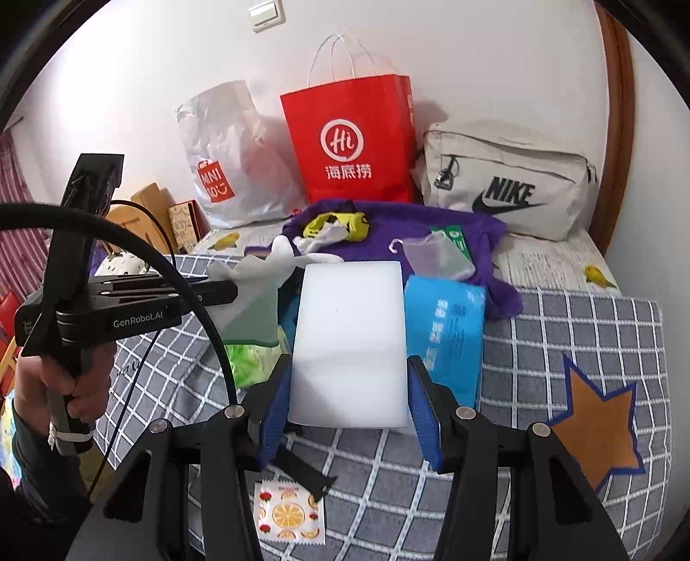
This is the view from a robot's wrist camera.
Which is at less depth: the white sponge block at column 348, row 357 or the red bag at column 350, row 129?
The white sponge block
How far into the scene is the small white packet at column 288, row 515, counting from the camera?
16.9 cm
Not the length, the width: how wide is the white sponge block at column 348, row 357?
4.9 cm
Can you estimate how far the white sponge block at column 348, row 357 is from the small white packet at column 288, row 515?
18.7 cm
